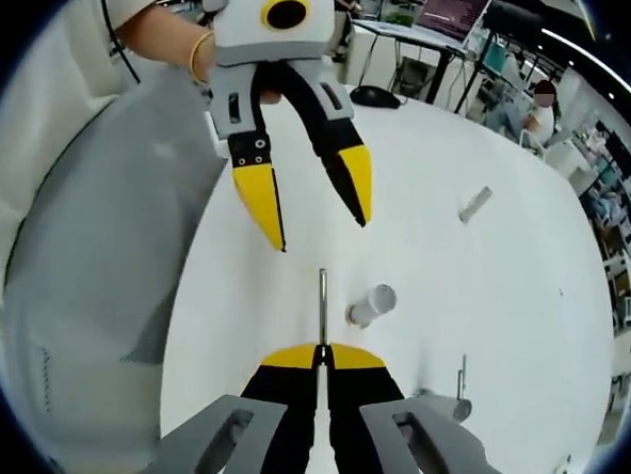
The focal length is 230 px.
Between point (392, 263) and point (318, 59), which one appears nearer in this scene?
point (318, 59)

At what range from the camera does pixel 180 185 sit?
0.766 ft

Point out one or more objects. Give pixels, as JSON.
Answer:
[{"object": "cotter pin", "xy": [322, 306]}]

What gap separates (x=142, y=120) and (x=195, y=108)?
0.085 metres

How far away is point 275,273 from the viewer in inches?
8.22

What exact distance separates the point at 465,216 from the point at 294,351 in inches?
10.89

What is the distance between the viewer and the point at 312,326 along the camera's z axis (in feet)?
0.613

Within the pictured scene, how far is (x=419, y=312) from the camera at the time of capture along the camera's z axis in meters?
0.198

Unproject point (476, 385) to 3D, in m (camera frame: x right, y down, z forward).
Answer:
(0.174, 0.158, 0.155)

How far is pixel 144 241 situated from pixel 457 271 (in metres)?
0.351

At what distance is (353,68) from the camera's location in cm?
164.1

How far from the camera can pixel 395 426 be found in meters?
0.041

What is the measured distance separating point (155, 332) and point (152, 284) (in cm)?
5.9

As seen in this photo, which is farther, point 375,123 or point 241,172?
point 375,123

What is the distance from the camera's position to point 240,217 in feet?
0.780

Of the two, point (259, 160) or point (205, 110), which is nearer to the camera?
point (259, 160)

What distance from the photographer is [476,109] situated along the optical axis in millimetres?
1861

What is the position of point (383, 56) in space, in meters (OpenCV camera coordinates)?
(0.566, -1.545, 1.397)
